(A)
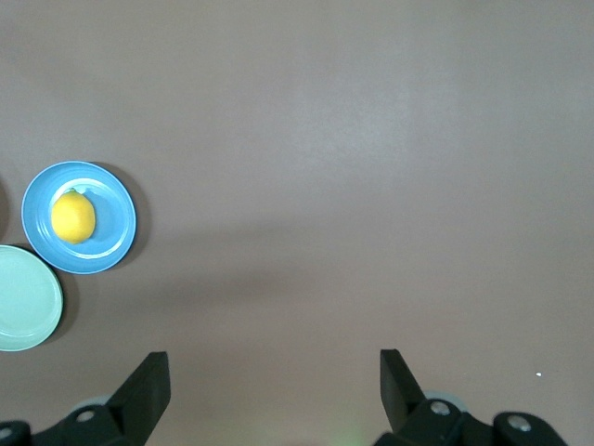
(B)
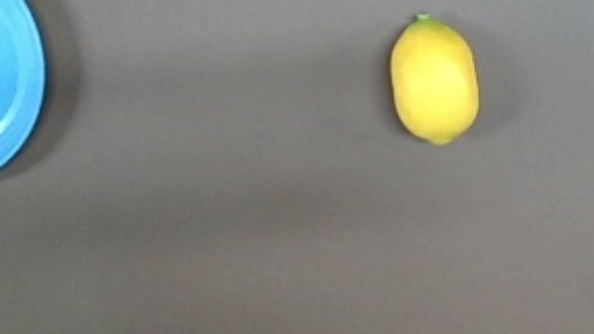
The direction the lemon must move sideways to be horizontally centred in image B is left.
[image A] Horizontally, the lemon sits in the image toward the left.
